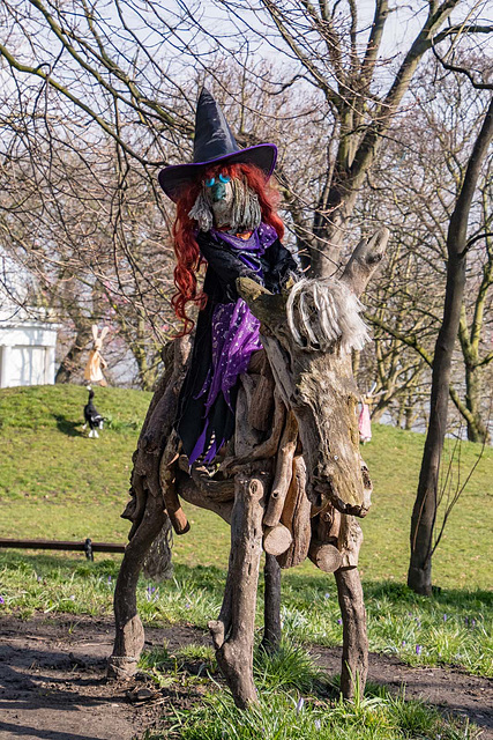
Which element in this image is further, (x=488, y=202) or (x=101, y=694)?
(x=488, y=202)

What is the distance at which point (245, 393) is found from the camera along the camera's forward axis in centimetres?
355

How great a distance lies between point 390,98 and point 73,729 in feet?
25.3

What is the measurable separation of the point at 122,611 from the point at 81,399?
1270cm

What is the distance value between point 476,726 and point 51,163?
481cm

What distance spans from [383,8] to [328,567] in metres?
7.73

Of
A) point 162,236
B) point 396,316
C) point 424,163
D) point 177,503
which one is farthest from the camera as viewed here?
point 396,316

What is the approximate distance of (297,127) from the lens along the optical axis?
1182 cm

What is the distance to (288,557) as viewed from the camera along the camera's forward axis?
3.41m

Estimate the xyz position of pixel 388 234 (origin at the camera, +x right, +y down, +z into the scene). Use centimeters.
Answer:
(59, -57, 337)

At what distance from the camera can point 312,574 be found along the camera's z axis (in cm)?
1027

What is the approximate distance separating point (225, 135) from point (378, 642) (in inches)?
133

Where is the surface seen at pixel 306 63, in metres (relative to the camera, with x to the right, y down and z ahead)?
(0.39, -2.01, 5.28)

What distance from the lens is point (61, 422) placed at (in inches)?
616

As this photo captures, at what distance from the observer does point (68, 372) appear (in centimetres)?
2645

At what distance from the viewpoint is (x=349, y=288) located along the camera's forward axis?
10.5ft

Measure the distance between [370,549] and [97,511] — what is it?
13.6ft

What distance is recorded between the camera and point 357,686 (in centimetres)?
361

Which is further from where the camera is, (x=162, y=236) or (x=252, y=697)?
(x=162, y=236)

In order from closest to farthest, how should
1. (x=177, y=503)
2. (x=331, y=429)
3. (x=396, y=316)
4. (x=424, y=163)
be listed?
(x=331, y=429)
(x=177, y=503)
(x=424, y=163)
(x=396, y=316)

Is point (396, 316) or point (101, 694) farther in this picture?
point (396, 316)

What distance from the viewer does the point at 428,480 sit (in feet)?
25.0

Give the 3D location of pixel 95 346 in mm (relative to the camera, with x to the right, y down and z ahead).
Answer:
(-3376, -528, 18000)
